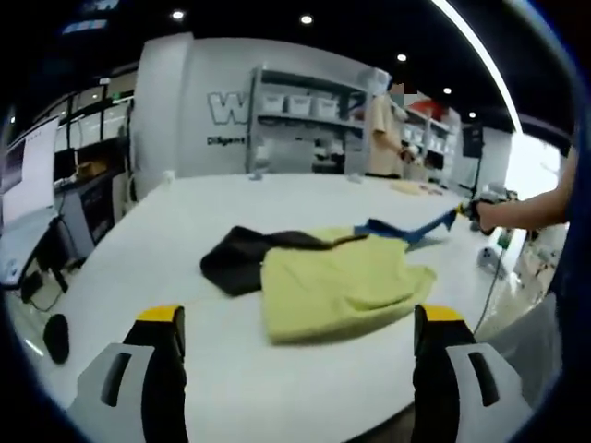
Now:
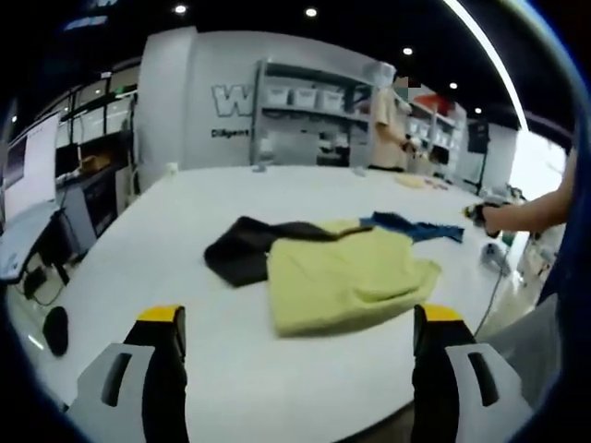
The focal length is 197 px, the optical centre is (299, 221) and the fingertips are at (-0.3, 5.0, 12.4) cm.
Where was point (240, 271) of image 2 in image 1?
[235, 280]
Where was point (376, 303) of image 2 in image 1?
[368, 311]
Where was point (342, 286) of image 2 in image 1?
[335, 295]
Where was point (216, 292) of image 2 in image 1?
[212, 301]
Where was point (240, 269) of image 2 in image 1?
[235, 279]
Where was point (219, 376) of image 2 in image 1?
[216, 383]
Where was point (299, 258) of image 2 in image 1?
[293, 267]
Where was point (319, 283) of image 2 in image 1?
[312, 292]
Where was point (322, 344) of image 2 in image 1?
[317, 352]
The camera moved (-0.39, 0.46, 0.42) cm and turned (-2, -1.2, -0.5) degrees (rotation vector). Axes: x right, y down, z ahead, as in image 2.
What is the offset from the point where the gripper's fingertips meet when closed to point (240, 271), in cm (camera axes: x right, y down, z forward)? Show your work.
Match in image 1: (235, 280)
Lens distortion: small
Without the rotation = (235, 280) rotated by (2, 1.2, 0.5) degrees = (240, 272)
Shift in y = 272 - 271 = 1 px, too small to triangulate
Depth by eye ≈ 31.1 cm
Right of the camera ≈ -9.8 cm
Down from the camera ≈ 8.3 cm
Offset = (right, down, depth) - fingertips = (-9.8, 8.3, 31.1) - (-0.3, 5.0, 12.4) = (-9.5, 3.3, 18.7) cm
Between the fingers? no
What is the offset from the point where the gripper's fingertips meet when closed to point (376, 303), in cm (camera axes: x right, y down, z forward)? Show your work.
Match in image 1: (368, 311)
Lens distortion: too large to triangulate
Depth by eye ≈ 25.1 cm
Right of the camera ≈ 11.0 cm
Down from the camera ≈ 11.8 cm
Offset = (right, down, depth) - fingertips = (11.0, 11.8, 25.1) - (-0.3, 5.0, 12.4) = (11.3, 6.8, 12.7) cm
Between the fingers? no
